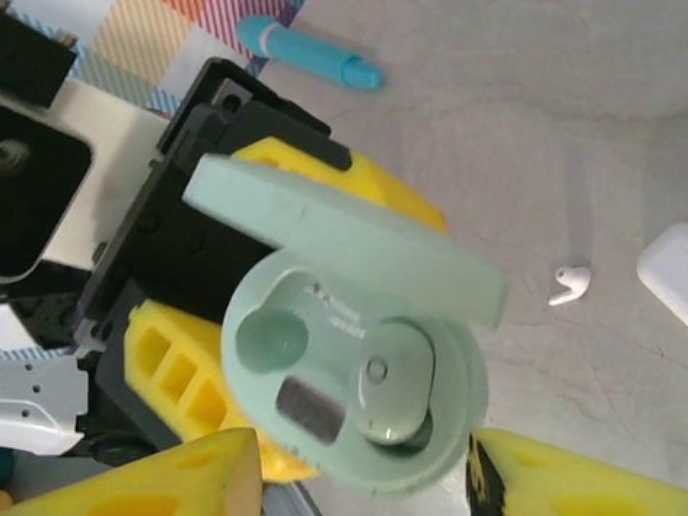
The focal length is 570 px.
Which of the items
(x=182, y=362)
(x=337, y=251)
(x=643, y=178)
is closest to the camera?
(x=337, y=251)

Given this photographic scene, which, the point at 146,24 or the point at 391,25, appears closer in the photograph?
the point at 391,25

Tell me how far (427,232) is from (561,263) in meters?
0.330

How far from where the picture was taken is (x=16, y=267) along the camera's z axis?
0.450 ft

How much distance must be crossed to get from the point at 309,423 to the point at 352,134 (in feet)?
1.514

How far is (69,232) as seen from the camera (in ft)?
0.546

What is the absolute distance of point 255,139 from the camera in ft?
0.469

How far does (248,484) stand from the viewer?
8.7 cm

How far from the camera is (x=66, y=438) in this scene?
0.420 metres

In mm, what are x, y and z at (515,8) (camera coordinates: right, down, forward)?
(142, -207, 464)

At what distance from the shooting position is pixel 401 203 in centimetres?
13.1

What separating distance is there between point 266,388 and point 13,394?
0.368 m

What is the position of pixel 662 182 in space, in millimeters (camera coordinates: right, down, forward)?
(200, -47, 354)

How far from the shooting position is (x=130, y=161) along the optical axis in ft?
0.555

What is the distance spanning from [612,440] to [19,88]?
34.1 centimetres

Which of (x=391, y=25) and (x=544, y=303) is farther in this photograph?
(x=391, y=25)

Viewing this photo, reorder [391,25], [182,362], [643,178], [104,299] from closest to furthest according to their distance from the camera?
[182,362], [104,299], [643,178], [391,25]

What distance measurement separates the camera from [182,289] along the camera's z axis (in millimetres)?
172

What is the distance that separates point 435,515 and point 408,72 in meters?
0.370

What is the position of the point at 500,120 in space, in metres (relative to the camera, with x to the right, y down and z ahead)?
(0.123, -0.108, 0.444)

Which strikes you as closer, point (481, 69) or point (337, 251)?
point (337, 251)

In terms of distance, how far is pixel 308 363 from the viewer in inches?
4.55

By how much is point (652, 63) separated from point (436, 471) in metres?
0.377
